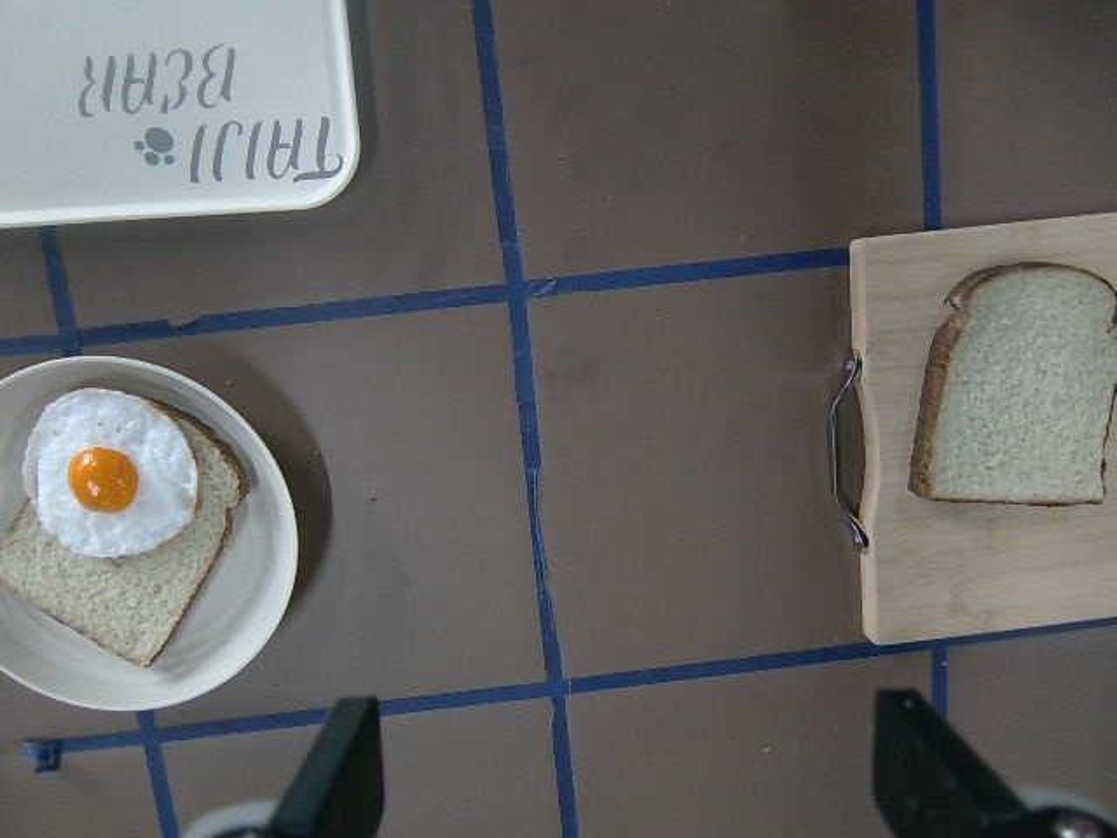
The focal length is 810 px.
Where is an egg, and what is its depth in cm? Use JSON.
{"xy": [110, 470], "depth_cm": 42.6}
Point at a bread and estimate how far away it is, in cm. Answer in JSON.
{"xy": [1021, 365], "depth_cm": 44.8}
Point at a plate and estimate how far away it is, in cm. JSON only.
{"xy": [231, 620], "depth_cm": 46.5}
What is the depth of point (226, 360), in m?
0.451
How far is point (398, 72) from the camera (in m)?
0.430
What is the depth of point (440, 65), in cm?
43.0
